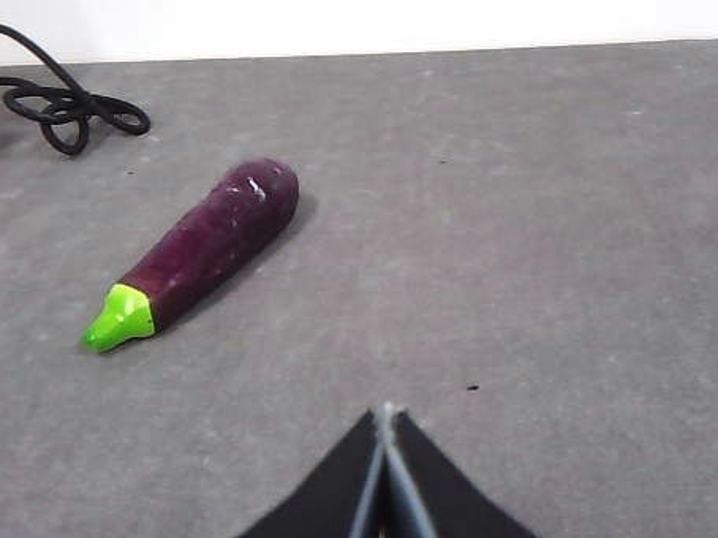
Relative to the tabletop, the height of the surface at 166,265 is 3 centimetres.
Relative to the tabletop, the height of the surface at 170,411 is 0 centimetres.
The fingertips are 11 centimetres off the tabletop.
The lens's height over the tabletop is 21 centimetres.
